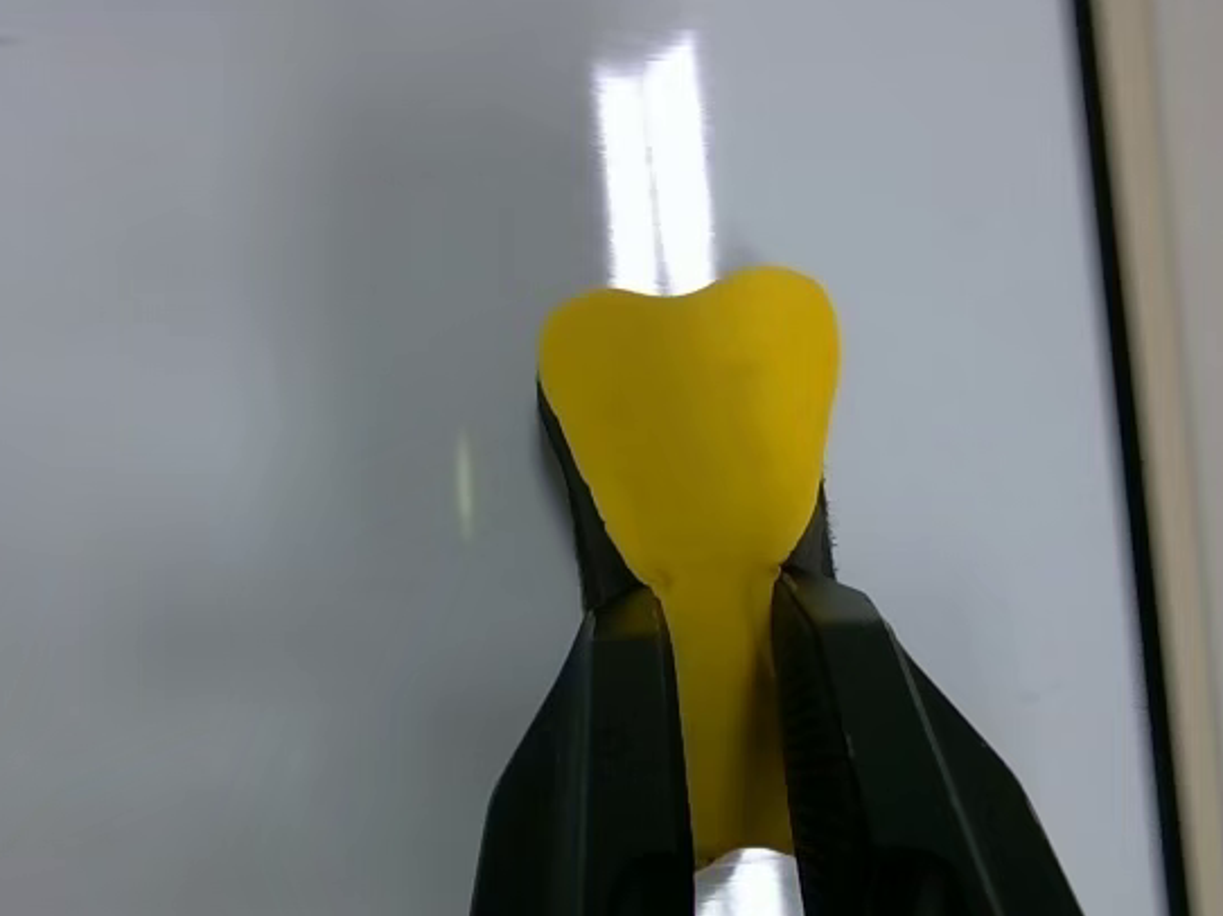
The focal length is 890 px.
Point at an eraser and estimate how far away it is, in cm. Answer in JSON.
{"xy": [689, 474], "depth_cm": 9.9}
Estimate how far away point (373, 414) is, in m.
0.117
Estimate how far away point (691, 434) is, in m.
0.100
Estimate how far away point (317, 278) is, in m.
0.116
